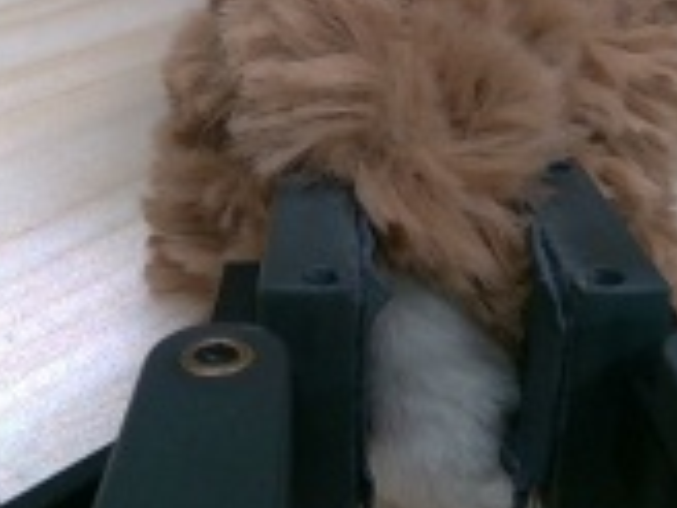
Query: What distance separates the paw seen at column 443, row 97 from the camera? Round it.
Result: Roughly 9 centimeters
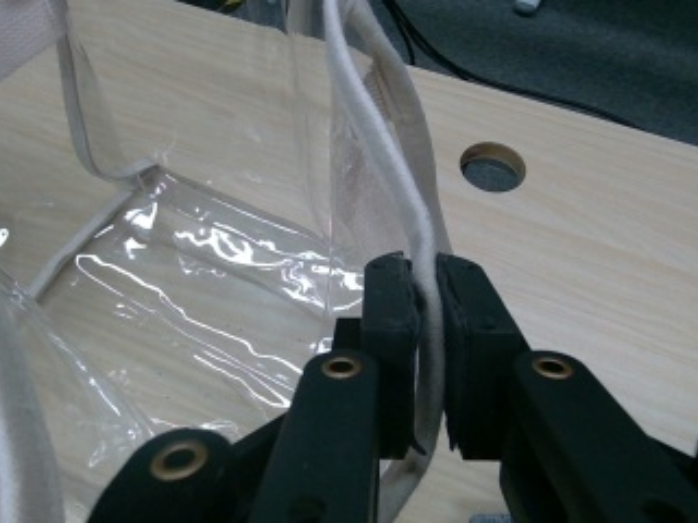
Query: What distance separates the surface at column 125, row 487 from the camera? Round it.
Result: Roughly 5 centimeters
